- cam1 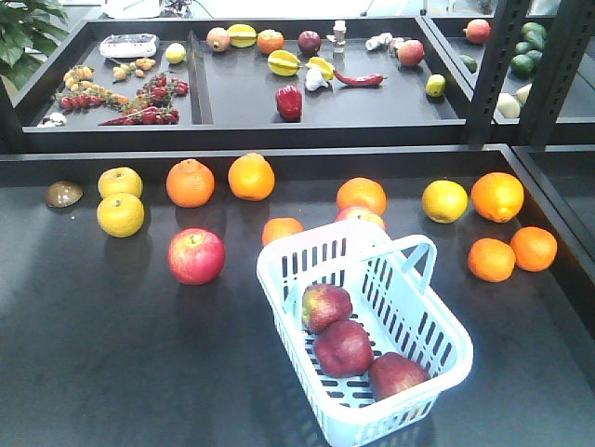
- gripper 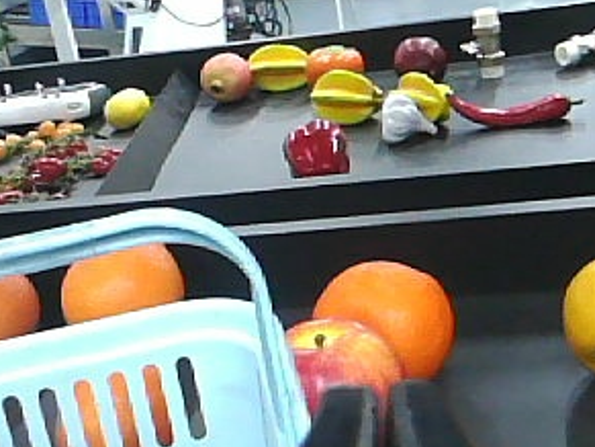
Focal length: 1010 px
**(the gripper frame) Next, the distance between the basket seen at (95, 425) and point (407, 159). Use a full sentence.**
Taking depth into account, the basket seen at (95, 425) and point (407, 159) are 27.4 inches apart.

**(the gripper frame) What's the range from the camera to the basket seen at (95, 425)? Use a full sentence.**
The camera's distance to the basket seen at (95, 425) comes out to 20.6 inches.

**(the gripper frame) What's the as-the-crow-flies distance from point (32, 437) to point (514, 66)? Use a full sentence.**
Taking depth into account, point (32, 437) and point (514, 66) are 43.4 inches apart.

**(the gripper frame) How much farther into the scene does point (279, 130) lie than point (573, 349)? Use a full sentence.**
The camera's distance to point (279, 130) is greater than its distance to point (573, 349) by 25.9 inches.

